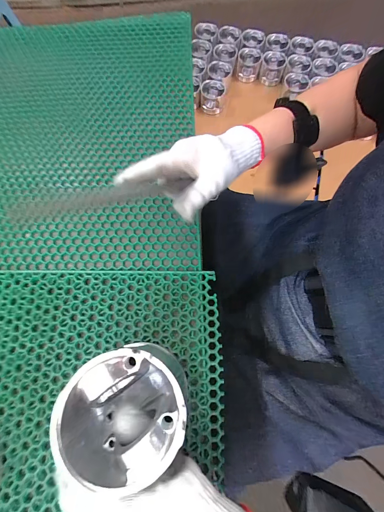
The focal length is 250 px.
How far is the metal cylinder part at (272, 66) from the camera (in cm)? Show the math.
Opposite edges: (272, 50), (272, 86)
True size ≈ 14.4 cm
Apparent size = 86 - 50 = 36 px
Depth = focal length · true size / apparent size = 250 · 14.4 / 36 = 100.0 cm
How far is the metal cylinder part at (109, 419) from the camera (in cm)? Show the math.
Opposite edges: (125, 345), (125, 496)
True size ≈ 13.4 cm
Apparent size = 496 - 345 = 151 px
Depth = focal length · true size / apparent size = 250 · 13.4 / 151 = 22.2 cm
